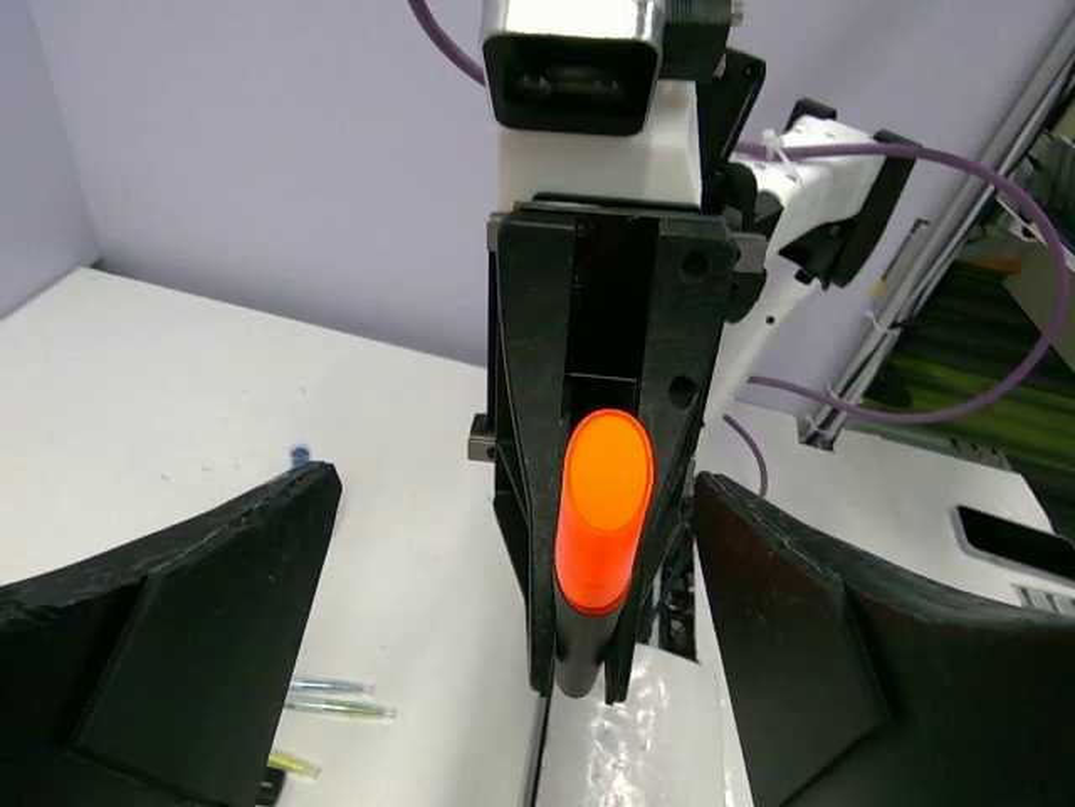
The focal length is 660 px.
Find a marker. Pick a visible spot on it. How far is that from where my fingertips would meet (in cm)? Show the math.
Where the fingertips would meet: at (510, 483), depth ≈ 14.9 cm
Marker: at (607, 491), depth ≈ 11.5 cm
Ahead = object depth − fingertip depth = 11.5 − 14.9 = -3.4 cm
Right of the fingertips ≈ 1.8 cm
Down from the fingertips ≈ -0.2 cm
Distance = √(ahead² + right² + down²) = √((-3.4)² + 1.8² + (-0.2)²) = 3.9 cm
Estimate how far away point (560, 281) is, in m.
0.175
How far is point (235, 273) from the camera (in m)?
0.882
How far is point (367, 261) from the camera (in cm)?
83.8
